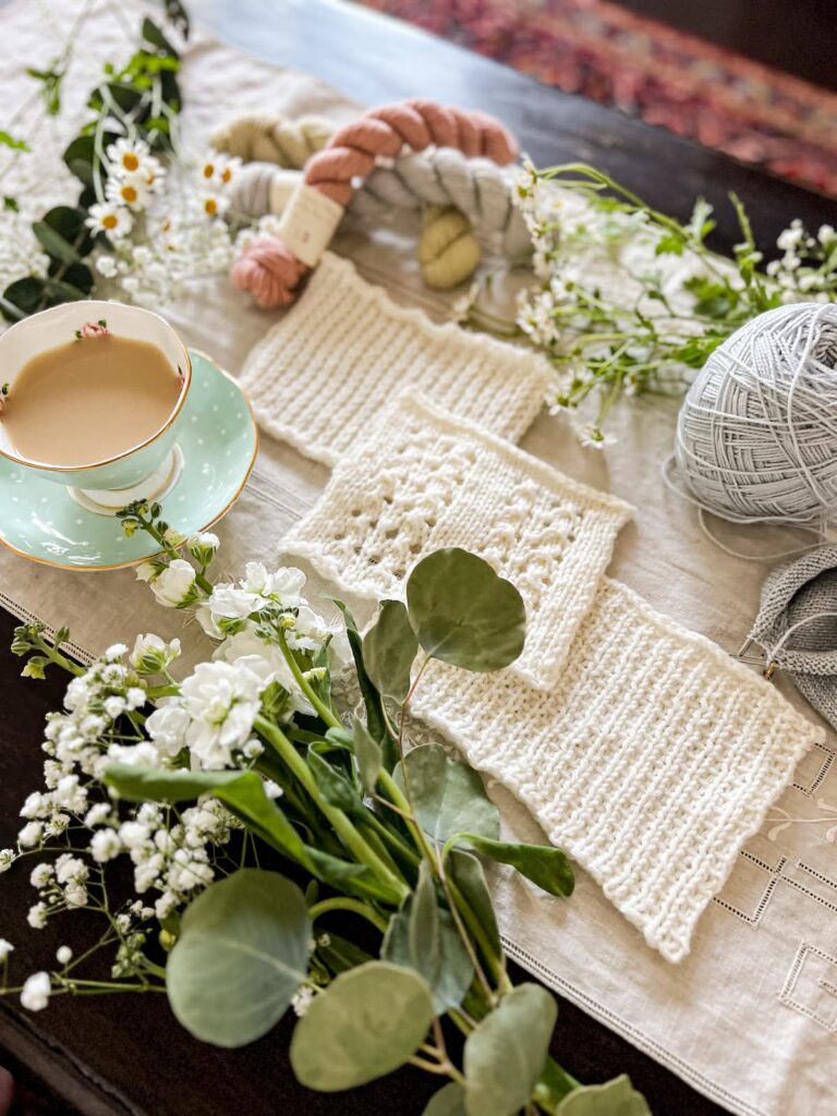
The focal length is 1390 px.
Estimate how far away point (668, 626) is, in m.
0.73
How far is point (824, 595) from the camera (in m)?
0.72
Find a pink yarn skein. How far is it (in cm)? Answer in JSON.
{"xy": [358, 161], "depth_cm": 80.4}
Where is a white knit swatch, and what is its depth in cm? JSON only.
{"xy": [633, 757], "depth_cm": 70.0}
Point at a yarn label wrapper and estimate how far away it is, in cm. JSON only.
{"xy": [310, 223], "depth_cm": 81.1}
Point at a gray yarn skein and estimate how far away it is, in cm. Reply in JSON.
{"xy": [416, 194], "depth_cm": 82.3}
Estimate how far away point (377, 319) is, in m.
0.82
